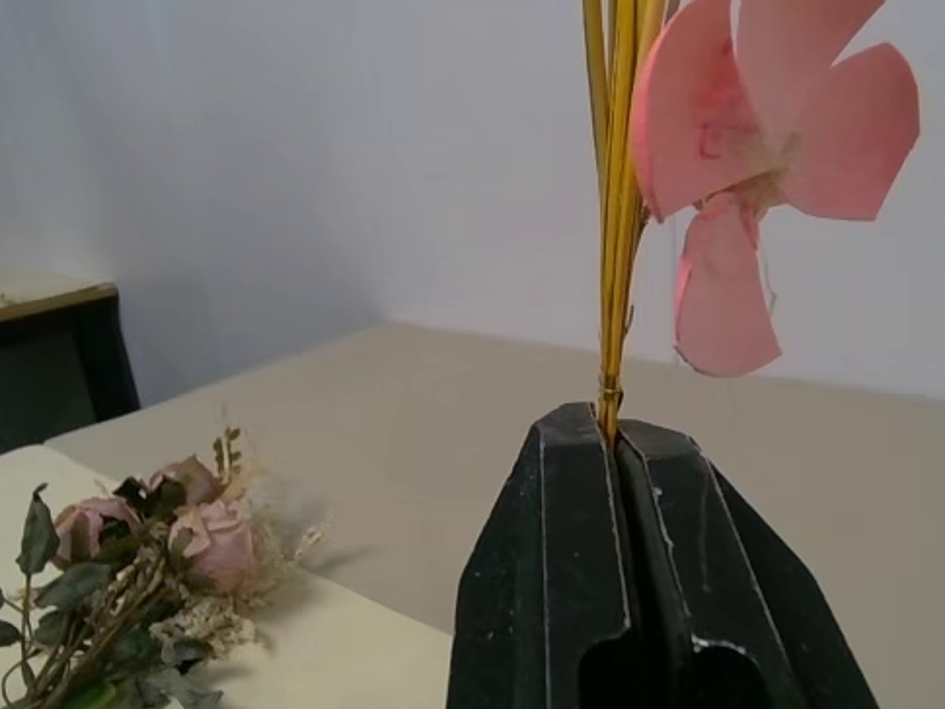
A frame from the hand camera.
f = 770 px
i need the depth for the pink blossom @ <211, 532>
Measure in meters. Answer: Roughly 0.383 meters from the viewpoint.
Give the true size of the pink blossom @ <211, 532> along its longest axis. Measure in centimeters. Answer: Around 4.6 centimeters long.
